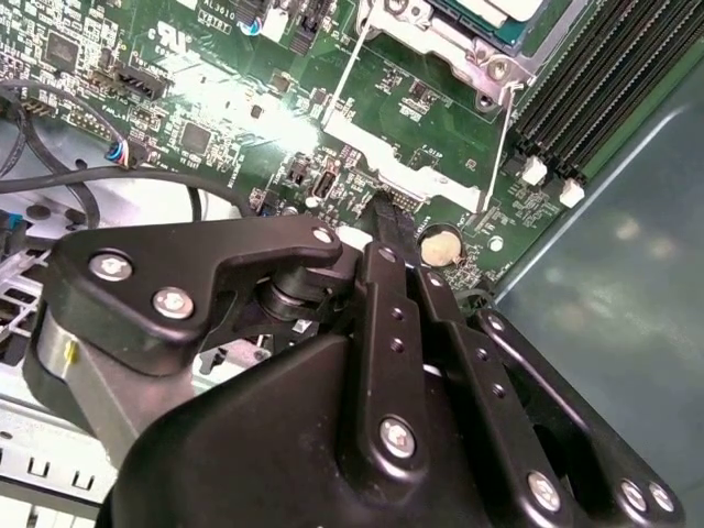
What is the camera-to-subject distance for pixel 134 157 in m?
0.193

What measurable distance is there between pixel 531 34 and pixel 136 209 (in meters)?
0.198

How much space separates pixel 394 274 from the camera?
0.380ft

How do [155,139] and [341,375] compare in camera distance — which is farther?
[155,139]

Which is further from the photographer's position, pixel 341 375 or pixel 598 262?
pixel 598 262

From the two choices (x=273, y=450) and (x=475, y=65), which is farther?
(x=475, y=65)

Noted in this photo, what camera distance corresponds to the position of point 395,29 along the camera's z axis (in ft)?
0.523

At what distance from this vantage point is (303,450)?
0.061m

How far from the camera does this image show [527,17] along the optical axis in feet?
0.506

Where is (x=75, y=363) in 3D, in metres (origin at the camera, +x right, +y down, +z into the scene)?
(-0.045, 0.016, 0.070)

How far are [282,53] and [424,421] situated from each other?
153mm

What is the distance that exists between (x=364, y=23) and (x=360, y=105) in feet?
0.099

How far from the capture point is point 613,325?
0.511 feet

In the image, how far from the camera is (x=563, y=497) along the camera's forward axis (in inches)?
2.62

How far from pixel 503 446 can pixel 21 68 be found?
0.220 m

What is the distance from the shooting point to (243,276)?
3.76 inches

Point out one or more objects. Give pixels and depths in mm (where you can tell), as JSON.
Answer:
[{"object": "metal socket bracket", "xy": [400, 172], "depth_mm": 193}, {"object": "cpu", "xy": [492, 10]}]

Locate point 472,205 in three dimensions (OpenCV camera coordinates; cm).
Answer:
(5.6, -2.6, 20.1)
